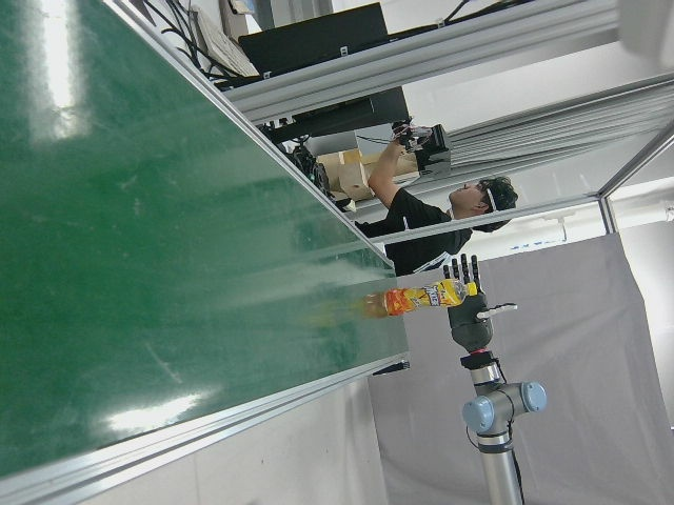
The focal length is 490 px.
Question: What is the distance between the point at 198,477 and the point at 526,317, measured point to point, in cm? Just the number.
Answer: 128.9

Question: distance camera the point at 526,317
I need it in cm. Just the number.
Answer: 164.3

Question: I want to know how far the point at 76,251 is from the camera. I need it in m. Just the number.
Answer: 0.231

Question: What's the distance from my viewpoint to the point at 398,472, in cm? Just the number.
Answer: 167.6

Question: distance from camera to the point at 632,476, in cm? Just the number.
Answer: 149.7

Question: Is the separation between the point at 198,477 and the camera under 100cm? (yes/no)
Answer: yes

